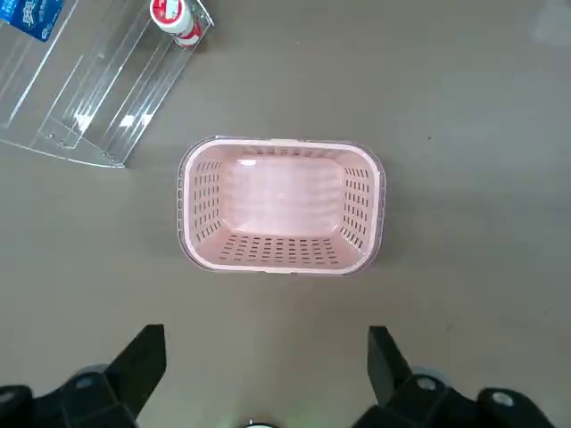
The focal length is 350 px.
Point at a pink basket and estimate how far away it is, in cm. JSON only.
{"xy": [282, 191], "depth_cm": 66.9}
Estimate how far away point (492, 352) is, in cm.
73.9
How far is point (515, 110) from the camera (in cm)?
65.2
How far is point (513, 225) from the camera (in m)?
0.69
